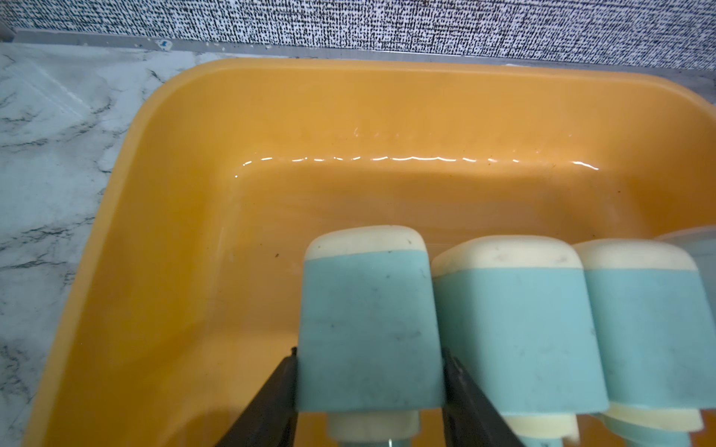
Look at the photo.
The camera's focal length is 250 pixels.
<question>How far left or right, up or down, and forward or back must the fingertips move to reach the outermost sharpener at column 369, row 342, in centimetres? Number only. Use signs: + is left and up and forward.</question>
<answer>[-0.1, +2.0, -0.5]</answer>
